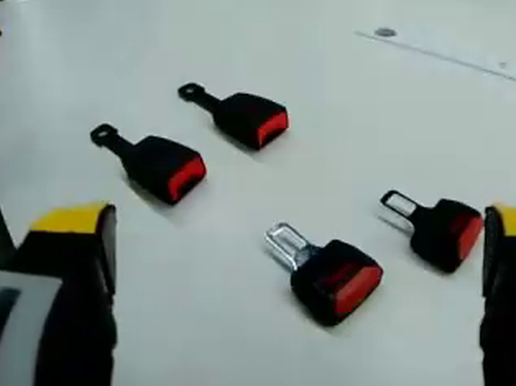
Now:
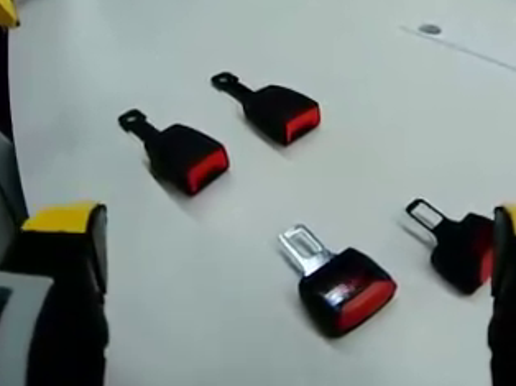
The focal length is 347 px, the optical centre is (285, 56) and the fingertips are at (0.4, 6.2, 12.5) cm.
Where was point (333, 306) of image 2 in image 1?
[327, 296]
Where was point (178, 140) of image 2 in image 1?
[153, 151]
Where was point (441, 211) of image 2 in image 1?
[414, 199]
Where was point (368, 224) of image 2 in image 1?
[346, 216]
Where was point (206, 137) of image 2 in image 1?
[181, 146]
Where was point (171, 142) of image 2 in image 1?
[147, 153]
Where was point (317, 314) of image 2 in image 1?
[312, 305]
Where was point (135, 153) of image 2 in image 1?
[111, 167]
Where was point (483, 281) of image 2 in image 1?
[463, 260]
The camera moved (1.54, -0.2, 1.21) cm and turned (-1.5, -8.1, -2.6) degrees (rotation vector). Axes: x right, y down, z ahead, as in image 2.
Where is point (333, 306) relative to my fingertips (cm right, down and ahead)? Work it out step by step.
Same point in image 1: (327, 296)
Lens distortion: too large to triangulate
Depth ≈ 16.2 cm
Right of the camera ≈ 2.7 cm
Down from the camera ≈ 14.5 cm
From the fingertips = (right, down, depth) − fingertips = (2.7, 14.5, 16.2) − (0.4, 6.2, 12.5) = (2.3, 8.3, 3.7) cm
Would closing now pinch that exact spot? no
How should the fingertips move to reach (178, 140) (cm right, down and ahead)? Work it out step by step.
Same point in image 1: (153, 151)
Lens distortion: too large to triangulate
Depth ≈ 29.1 cm
Right of the camera ≈ -9.6 cm
Down from the camera ≈ 7.5 cm
From the fingertips = (right, down, depth) − fingertips = (-9.6, 7.5, 29.1) − (0.4, 6.2, 12.5) = (-10.0, 1.3, 16.6) cm
Would closing now pinch that exact spot? no
